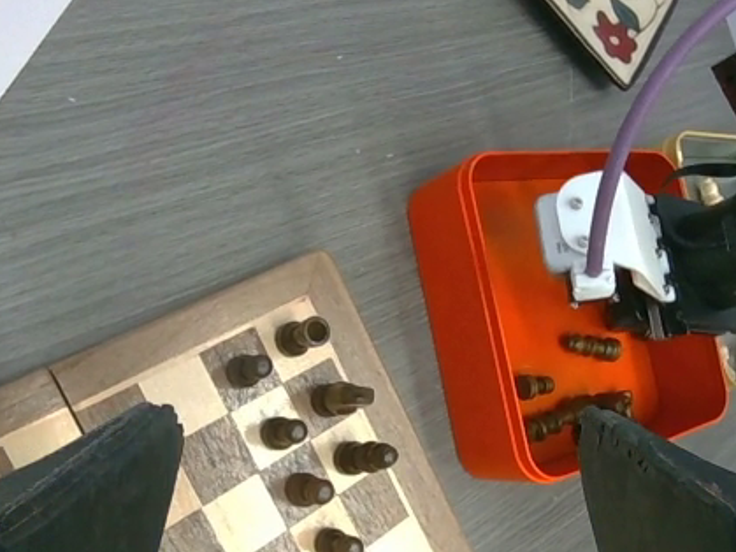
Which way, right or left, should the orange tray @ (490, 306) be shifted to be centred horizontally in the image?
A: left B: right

A

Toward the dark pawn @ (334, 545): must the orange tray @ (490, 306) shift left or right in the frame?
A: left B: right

A

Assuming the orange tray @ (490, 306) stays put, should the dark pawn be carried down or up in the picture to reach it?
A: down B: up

B

